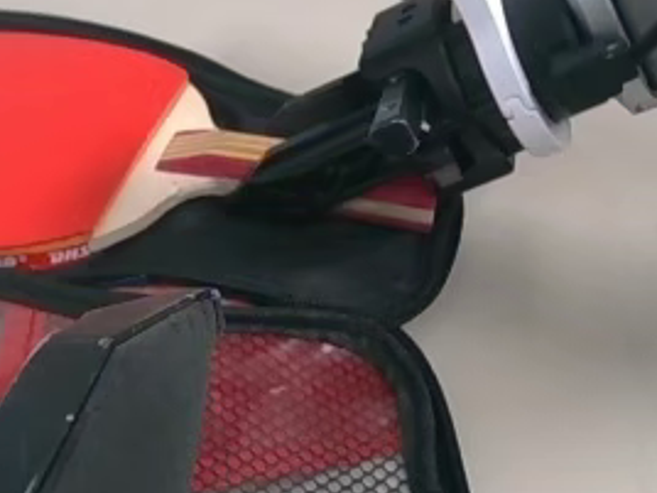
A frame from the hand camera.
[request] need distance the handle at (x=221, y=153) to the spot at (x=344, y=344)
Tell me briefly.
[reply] Best guess: 8.6cm.
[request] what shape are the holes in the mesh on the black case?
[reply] The mesh holes are roughly hexagonal, like a honeycomb.
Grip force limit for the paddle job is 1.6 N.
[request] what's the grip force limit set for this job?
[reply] 1.6 N
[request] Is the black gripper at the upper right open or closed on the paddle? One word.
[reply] Closed
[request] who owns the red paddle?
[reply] Can't tell from the photo.
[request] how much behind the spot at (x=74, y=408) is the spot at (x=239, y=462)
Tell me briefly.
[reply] The gap is 19.0cm.
